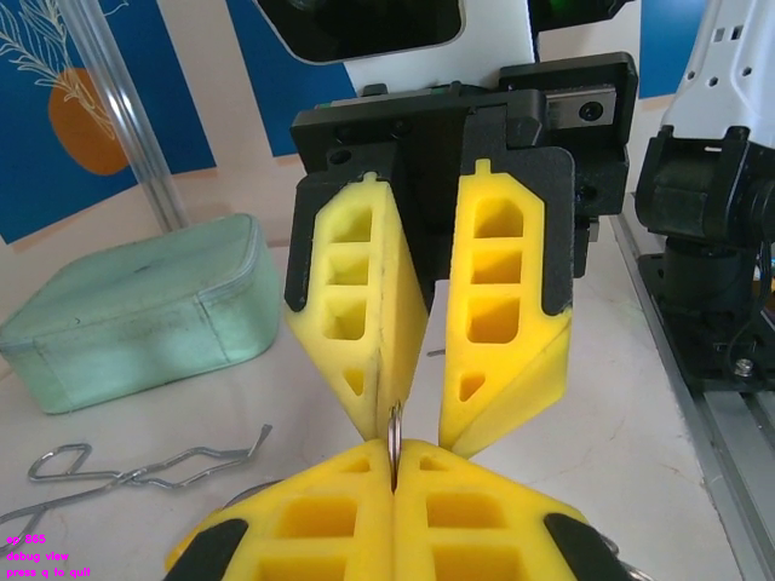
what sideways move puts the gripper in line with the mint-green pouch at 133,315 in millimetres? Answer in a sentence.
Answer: Measured sideways from the fingers, the position of the mint-green pouch at 133,315 is 244 mm to the left.
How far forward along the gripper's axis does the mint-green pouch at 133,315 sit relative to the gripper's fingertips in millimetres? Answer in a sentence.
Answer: The gripper's remaining advance to be level with the mint-green pouch at 133,315 is 321 mm.
